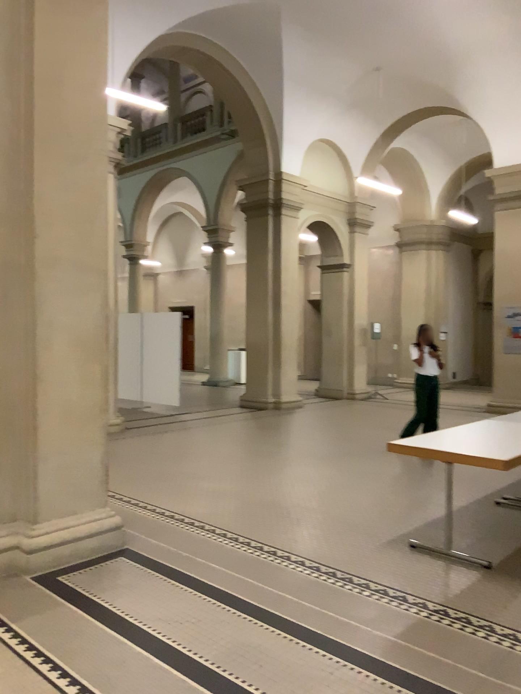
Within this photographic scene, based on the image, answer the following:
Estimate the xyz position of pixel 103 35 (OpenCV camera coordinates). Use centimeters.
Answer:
(-110, -215, 401)

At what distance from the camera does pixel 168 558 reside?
3857 millimetres

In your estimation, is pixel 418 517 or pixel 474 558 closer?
pixel 474 558

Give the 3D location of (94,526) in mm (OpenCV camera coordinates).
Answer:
(-1133, 1232, 3943)

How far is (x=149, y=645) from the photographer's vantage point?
2799 mm

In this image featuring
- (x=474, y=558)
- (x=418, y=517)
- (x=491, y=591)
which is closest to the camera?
(x=491, y=591)

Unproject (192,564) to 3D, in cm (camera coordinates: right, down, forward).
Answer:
(-45, 143, 378)

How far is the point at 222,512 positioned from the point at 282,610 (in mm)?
1580

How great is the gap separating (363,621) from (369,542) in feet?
3.69

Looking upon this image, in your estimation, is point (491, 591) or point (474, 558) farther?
point (474, 558)

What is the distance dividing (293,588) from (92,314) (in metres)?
2.19

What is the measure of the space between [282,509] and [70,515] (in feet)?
5.65

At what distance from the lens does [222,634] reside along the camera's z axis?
9.53 ft

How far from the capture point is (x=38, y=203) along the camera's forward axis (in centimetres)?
381

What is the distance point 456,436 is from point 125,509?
8.85 ft

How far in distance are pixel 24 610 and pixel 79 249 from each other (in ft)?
7.27

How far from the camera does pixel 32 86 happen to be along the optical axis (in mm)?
3799

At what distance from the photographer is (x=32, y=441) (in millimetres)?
3789

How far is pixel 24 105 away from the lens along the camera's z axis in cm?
379

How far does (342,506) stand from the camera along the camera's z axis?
16.0 ft

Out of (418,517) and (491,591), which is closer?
(491,591)

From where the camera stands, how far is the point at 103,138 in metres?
4.03

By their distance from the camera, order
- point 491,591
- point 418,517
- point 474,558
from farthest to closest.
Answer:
point 418,517
point 474,558
point 491,591
